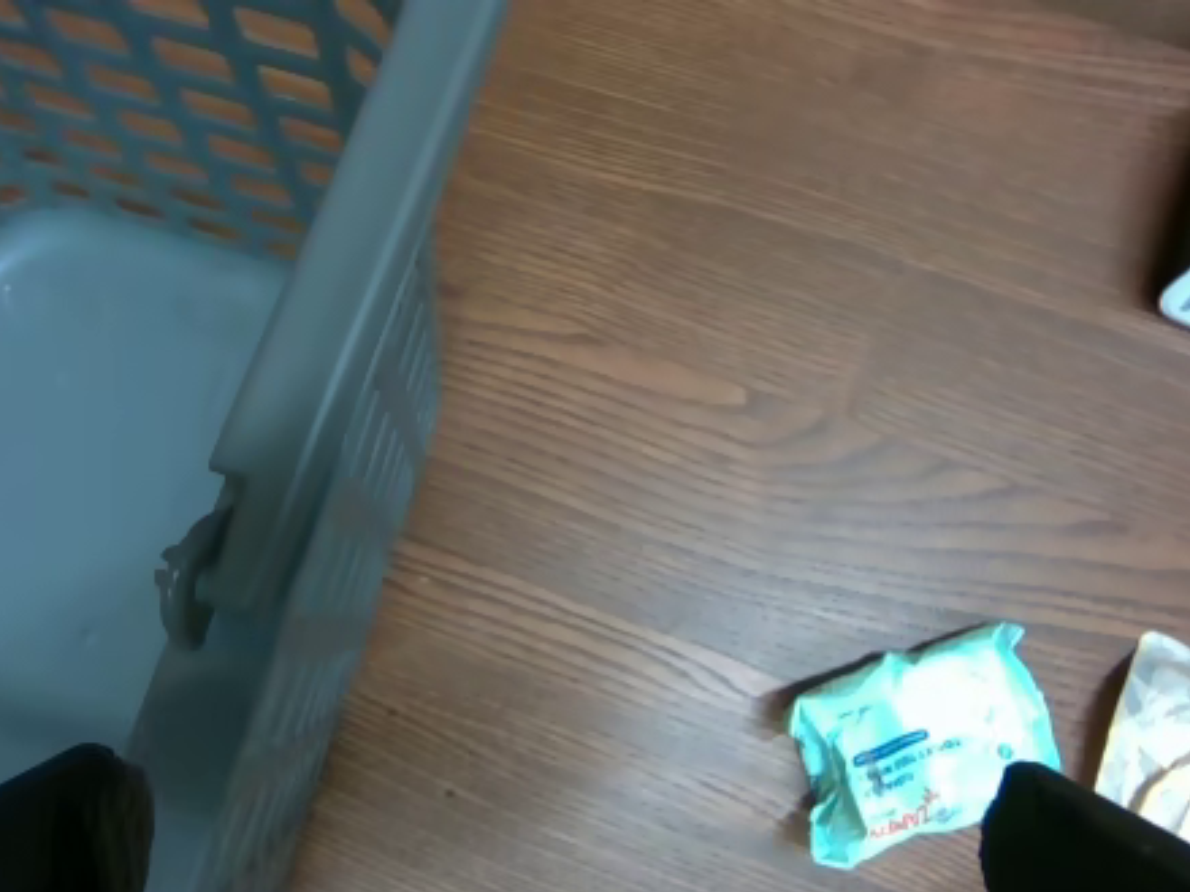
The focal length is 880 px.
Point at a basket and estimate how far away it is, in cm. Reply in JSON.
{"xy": [63, 315], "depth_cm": 40.0}
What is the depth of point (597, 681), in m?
0.395
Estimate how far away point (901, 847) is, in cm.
38.2
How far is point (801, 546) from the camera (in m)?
0.405
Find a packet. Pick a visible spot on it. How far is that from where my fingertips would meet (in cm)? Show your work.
Where the fingertips would meet: pixel (549, 802), depth: about 9.5 cm
Packet: pixel (914, 730), depth: about 36.6 cm
Forward = object depth - fingertip depth = 36.6 - 9.5 = 27.1 cm
Right of the fingertips: about 15.0 cm
Down from the fingertips: about 6.6 cm
Distance = sqrt(forward^2 + right^2 + down^2) = sqrt(27.1^2 + 15.0^2 + 6.6^2) = 31.7 cm
